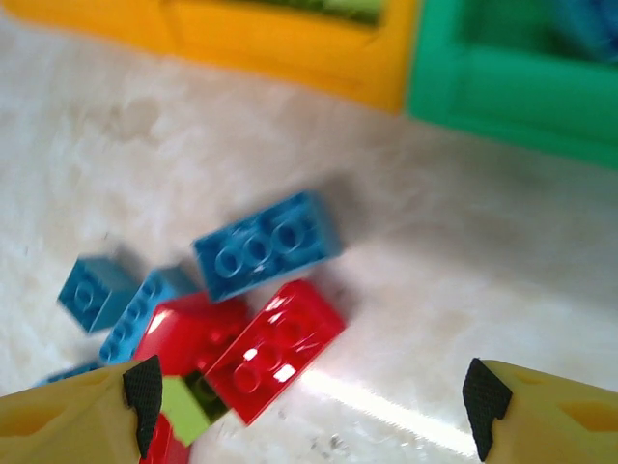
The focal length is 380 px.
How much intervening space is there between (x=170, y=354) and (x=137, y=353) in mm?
14

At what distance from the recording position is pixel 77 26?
194mm

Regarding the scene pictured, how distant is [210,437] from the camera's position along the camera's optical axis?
0.209 m

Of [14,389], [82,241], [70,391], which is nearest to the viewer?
[70,391]

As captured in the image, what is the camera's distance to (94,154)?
238 mm

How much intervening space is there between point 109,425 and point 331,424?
13.2 cm

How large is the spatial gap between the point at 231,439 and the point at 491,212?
6.85 inches

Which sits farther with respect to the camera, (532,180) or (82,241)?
(82,241)

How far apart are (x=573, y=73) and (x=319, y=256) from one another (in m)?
0.104

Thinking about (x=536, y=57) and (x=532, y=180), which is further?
(x=532, y=180)

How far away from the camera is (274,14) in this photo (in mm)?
141

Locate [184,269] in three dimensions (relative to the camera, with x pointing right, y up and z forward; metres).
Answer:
(-0.070, -0.019, 0.213)

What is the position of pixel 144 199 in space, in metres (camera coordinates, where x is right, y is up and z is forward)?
(-0.097, 0.021, 0.223)

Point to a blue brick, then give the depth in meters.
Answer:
(266, 246), 0.169 meters

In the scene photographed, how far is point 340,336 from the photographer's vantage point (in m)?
0.181

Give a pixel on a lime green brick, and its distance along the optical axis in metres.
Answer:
(188,407), 0.175 metres

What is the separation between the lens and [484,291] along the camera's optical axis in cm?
15.7

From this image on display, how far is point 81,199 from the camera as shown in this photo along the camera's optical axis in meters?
0.242

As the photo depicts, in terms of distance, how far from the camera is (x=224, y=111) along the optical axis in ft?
0.663

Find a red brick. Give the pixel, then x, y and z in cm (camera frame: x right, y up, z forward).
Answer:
[281, 349], at (-1.2, -5.0, 16.7)
